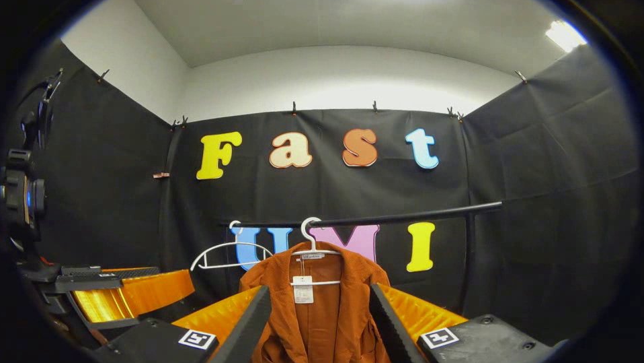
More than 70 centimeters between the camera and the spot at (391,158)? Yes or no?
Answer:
Yes.
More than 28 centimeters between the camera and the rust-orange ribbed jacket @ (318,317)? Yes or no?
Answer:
Yes.
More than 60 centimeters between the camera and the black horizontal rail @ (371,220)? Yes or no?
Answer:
No.
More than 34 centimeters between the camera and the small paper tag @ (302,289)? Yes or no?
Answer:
Yes.
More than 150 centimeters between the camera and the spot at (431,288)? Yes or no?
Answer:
No.
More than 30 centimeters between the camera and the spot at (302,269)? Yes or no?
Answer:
Yes.
